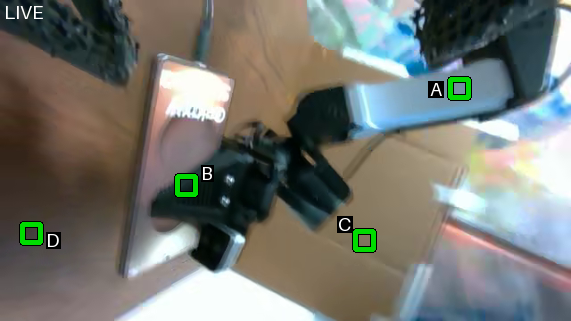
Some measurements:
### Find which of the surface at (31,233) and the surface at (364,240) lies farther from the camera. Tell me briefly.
The surface at (364,240) is further.

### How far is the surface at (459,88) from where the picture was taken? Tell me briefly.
About 31.4 cm.

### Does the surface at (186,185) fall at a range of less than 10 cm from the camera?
nope

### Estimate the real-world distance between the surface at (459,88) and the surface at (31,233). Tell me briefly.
It comes to 46.2 cm.

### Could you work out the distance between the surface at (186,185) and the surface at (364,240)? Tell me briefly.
Around 77.3 cm.

